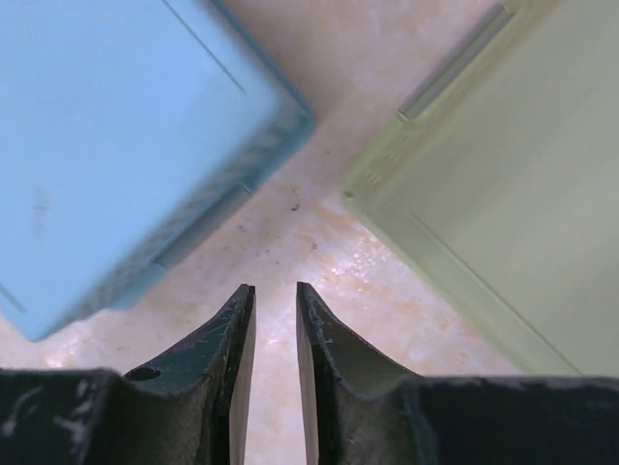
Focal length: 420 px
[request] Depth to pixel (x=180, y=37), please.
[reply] The camera is 7.3 inches from pixel (x=180, y=37).
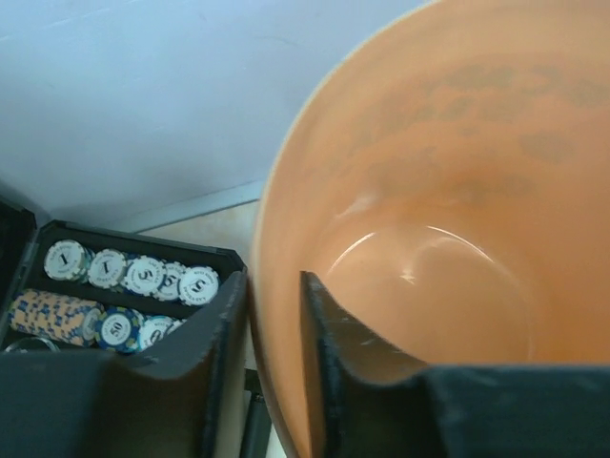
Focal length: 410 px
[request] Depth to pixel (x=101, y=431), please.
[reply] The camera is 1.4 inches from pixel (x=101, y=431).
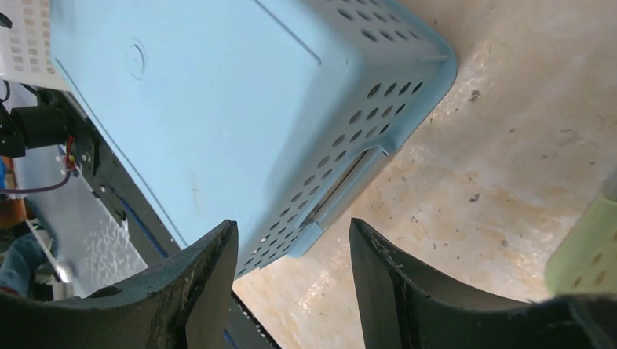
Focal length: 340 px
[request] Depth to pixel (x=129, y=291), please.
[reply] The camera is 2.8 inches from pixel (x=129, y=291).
